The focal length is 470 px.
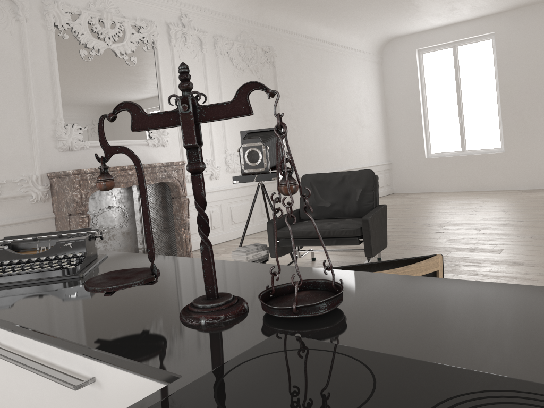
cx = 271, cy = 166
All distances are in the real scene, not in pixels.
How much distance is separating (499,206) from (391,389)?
8.29 meters

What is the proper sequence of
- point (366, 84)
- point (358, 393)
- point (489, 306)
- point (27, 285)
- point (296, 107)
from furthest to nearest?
point (366, 84) > point (296, 107) > point (27, 285) > point (489, 306) > point (358, 393)

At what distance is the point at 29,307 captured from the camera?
1.06m

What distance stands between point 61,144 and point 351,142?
6610mm

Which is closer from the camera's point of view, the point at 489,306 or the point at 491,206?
the point at 489,306

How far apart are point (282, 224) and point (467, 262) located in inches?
71.3

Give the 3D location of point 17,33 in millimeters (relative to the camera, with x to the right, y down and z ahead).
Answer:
(-2597, -1358, 4787)

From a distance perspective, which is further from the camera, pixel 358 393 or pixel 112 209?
pixel 112 209

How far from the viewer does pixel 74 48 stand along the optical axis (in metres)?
5.28

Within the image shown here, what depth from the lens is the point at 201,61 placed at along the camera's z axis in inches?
268

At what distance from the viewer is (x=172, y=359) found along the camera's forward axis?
2.30ft

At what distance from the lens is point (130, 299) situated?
3.45ft

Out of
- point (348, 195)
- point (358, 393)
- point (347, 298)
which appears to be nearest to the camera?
point (358, 393)

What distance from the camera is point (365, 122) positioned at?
35.7 feet

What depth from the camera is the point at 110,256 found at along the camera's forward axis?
5.28ft

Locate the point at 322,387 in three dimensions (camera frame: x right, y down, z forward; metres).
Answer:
(0.06, 0.26, 0.56)

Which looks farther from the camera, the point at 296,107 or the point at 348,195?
the point at 296,107

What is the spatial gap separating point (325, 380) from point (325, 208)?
4.34 metres

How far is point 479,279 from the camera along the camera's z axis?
3.92m

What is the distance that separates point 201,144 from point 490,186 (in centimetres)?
1078

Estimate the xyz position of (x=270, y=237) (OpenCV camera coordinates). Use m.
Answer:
(-0.02, 0.66, 4.38)

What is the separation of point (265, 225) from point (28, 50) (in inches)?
170

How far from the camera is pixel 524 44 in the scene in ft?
32.3
